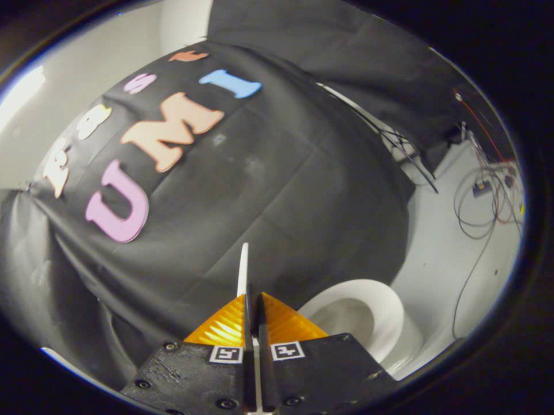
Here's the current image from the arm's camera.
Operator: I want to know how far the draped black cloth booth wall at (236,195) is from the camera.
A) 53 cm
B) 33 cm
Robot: A
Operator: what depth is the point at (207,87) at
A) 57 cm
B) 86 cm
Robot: A
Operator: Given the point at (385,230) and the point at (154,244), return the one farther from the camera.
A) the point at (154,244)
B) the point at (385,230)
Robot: B
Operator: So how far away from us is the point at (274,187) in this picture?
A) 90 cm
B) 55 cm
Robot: B
